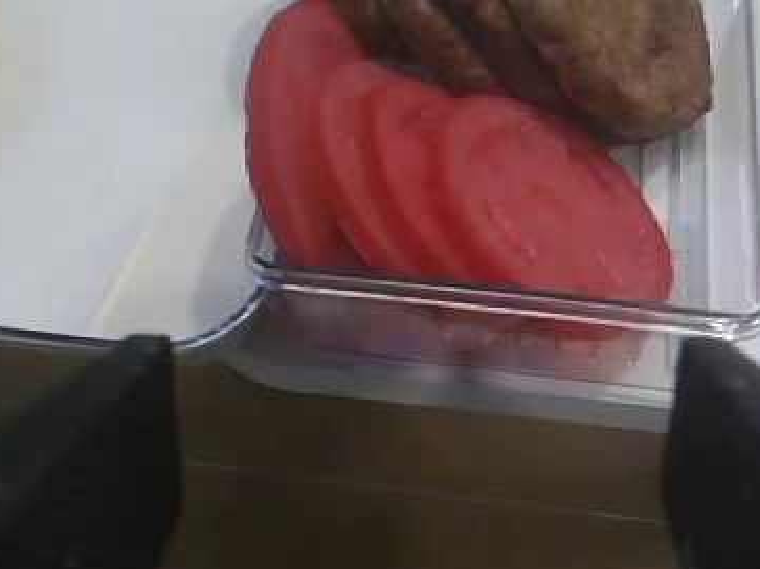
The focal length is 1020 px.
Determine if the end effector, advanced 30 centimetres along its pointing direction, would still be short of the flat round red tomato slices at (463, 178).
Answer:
no
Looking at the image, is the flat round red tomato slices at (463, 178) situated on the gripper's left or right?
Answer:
right
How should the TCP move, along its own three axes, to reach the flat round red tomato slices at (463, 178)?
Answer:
1.1 centimetres right / 2.7 centimetres down / 15.1 centimetres forward
